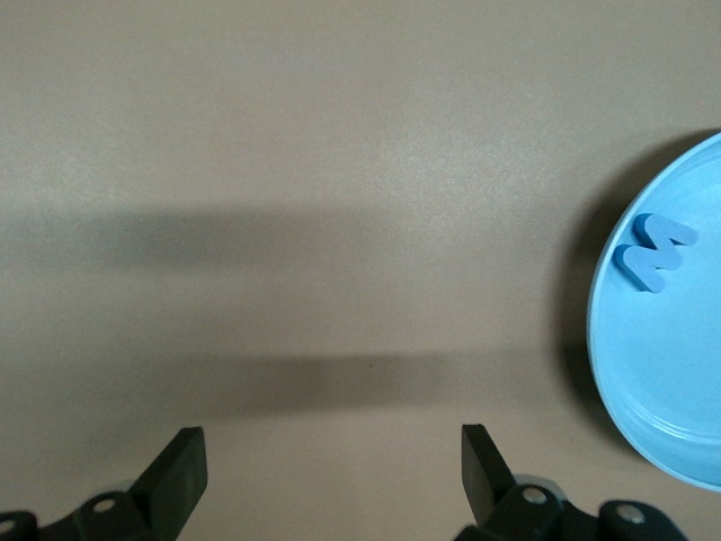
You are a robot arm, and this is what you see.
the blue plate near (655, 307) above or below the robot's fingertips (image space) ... above
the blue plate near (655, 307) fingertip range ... 0.191 meters
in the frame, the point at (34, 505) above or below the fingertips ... below
